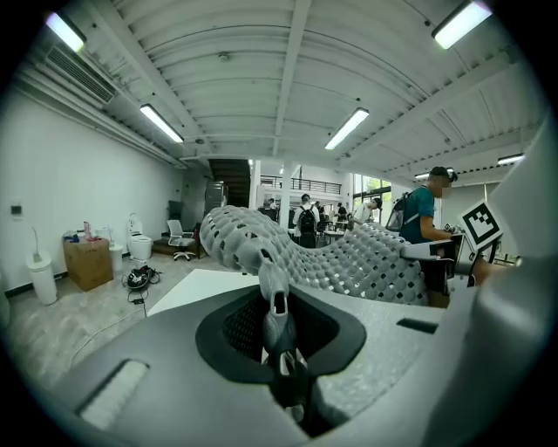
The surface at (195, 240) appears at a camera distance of 2.80 m.
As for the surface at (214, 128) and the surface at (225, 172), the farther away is the surface at (225, 172).
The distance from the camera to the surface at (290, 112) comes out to 1.80 m.
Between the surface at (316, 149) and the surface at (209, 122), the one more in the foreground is the surface at (209, 122).
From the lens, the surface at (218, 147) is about 3.03 m away.
